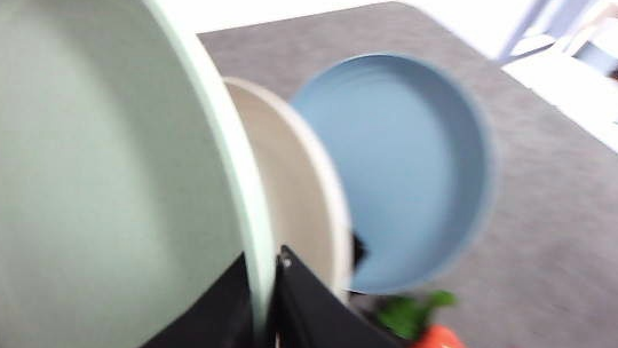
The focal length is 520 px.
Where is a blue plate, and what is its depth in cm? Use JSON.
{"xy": [402, 134], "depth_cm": 44.5}
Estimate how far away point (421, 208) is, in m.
0.430
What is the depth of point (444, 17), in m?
1.161
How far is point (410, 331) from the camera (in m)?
0.435
